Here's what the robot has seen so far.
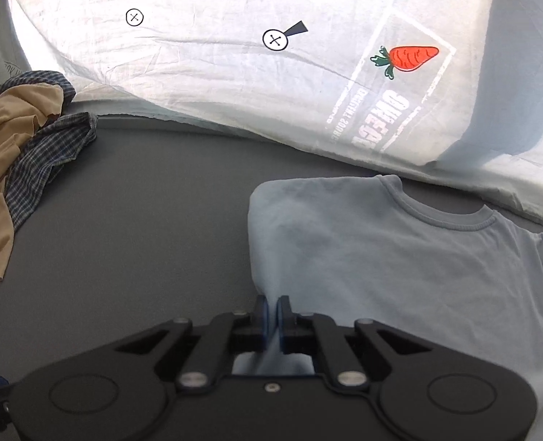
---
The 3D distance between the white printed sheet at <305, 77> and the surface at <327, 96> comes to thirty-three millimetres.
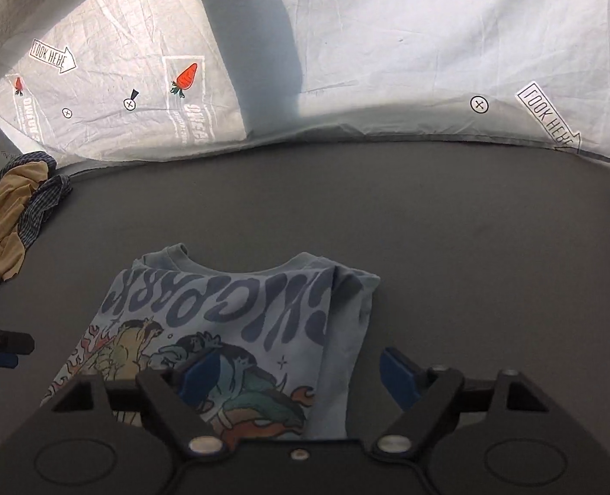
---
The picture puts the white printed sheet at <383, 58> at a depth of three hundred seventy-five millimetres.
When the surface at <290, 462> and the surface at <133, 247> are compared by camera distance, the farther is the surface at <133, 247>.
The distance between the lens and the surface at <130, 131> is five hundred thirty-seven millimetres.
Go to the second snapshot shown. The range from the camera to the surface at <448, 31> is three hundred twenty-four millimetres.
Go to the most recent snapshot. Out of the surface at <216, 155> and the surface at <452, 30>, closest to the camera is the surface at <452, 30>.
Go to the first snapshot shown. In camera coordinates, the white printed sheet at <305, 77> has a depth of two hundred seventy-five millimetres.
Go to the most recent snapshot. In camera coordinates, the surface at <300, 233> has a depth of three hundred fifty-three millimetres.
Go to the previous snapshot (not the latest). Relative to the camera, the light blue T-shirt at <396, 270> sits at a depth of two hundred twenty-three millimetres.
